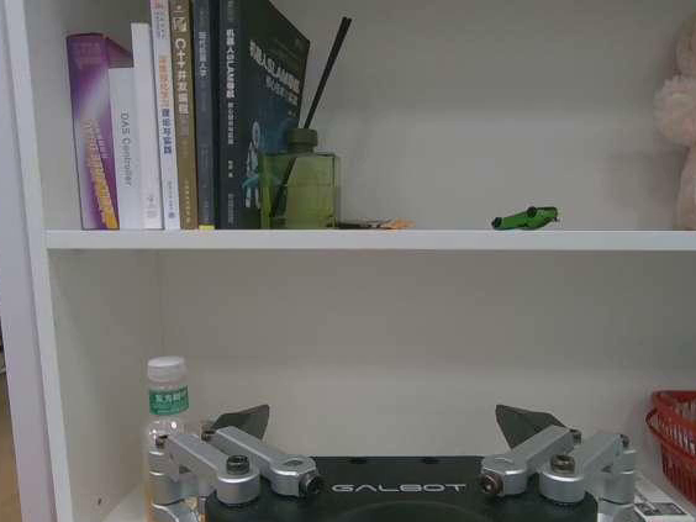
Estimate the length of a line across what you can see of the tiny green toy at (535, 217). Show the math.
True size: about 7.7 cm
Opposite edges: (495, 219), (558, 216)
Apparent size = sqrt((558 - 495)^2 + (219 - 216)^2) = 63 px
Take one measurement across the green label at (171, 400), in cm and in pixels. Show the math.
True size: about 4.0 cm
Opposite edges: (150, 403), (188, 399)
Apparent size = sqrt((188 - 150)^2 + (403 - 399)^2) = 38 px
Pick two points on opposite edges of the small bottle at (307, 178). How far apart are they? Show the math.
True size: about 9.2 cm
Opposite edges: (261, 178), (338, 178)
Apparent size = 338 - 261 = 77 px
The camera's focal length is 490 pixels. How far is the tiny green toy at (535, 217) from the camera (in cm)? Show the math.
Distance = focal length * true size / apparent size = 490 * 7.7 / 63 = 59.9 cm
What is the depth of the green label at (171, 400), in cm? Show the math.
Distance = focal length * true size / apparent size = 490 * 4.0 / 38 = 51.6 cm
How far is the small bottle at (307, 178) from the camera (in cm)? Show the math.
Distance = focal length * true size / apparent size = 490 * 9.2 / 77 = 58.5 cm
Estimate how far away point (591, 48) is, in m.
0.653
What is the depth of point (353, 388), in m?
0.741
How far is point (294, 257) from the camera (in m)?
0.713
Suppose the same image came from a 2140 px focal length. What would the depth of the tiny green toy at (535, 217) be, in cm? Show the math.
Distance = focal length * true size / apparent size = 2140 * 7.7 / 63 = 261.6 cm
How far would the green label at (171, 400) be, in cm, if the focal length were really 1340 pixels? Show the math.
Distance = focal length * true size / apparent size = 1340 * 4.0 / 38 = 141.1 cm
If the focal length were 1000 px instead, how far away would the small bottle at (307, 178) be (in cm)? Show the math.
Distance = focal length * true size / apparent size = 1000 * 9.2 / 77 = 119.5 cm
